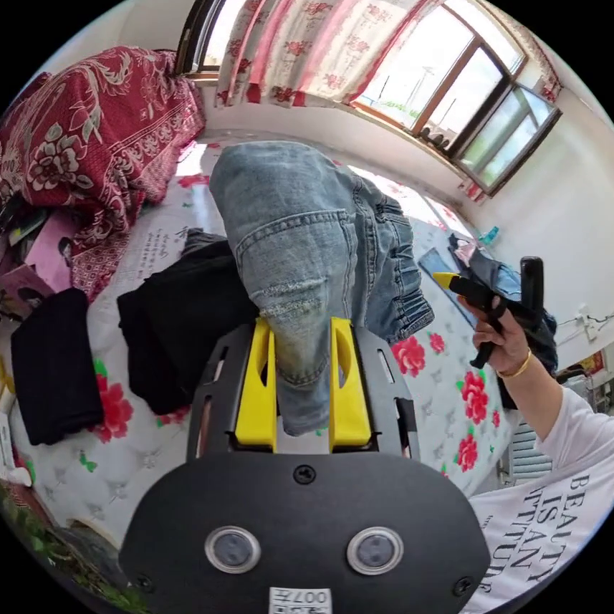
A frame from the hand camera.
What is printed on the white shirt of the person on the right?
Dark capital lettering, including the word "BEAUTY"
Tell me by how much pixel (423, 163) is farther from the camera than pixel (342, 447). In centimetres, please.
133.5 cm
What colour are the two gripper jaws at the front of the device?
The gripper jaws are yellow.
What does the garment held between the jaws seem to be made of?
Denim
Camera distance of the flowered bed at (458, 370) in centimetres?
60.0 cm
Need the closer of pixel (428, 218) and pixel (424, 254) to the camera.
pixel (424, 254)
